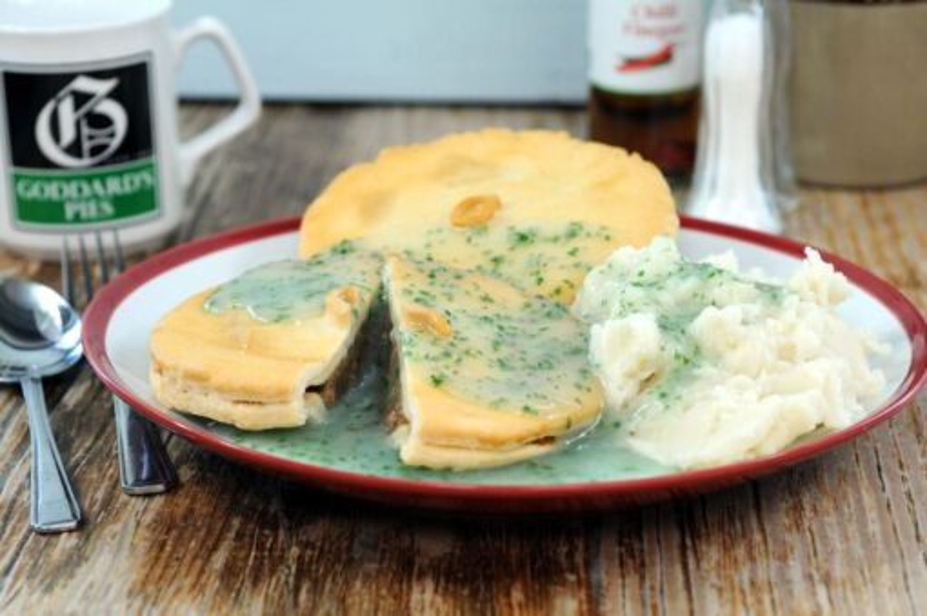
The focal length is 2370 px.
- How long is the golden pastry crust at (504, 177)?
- That's around 0.14 m.
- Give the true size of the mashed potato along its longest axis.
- Around 0.10 m long.
